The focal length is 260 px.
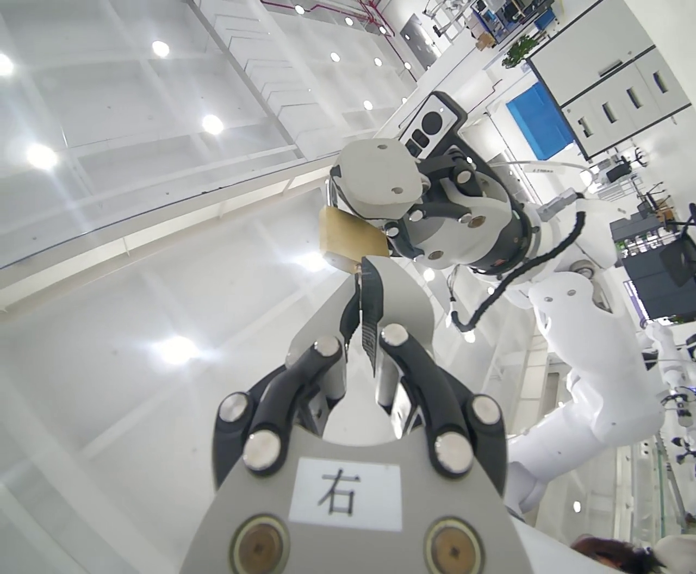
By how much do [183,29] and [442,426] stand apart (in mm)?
5895

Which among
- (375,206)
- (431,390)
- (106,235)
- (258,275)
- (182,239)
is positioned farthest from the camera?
(258,275)

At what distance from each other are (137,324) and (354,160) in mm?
2889

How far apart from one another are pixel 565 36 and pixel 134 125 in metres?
4.055

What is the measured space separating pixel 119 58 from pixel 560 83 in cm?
470.2

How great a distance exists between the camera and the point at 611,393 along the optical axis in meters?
0.282

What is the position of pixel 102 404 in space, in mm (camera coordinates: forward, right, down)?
(1838, -1979, 1053)

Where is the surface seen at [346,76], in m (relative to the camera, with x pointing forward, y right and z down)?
(5.023, -0.147, -3.806)

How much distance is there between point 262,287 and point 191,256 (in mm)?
825

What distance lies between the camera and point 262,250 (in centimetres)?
321.0

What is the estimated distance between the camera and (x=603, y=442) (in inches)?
12.50

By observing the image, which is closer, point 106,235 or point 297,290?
point 106,235

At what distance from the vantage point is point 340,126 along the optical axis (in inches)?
168.63

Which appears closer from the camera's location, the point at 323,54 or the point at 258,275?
the point at 258,275

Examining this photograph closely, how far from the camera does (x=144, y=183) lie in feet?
8.449

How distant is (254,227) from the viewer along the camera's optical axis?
325.2 centimetres

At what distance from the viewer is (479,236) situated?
19.4cm

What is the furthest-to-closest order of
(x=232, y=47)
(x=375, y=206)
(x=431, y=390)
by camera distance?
1. (x=232, y=47)
2. (x=375, y=206)
3. (x=431, y=390)

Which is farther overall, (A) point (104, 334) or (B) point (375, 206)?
(A) point (104, 334)

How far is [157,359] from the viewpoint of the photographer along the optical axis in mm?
2177

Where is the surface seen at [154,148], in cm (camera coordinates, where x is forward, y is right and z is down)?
(285.8, -231.3, -140.8)

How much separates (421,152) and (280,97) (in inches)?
177.50

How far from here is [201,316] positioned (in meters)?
2.501
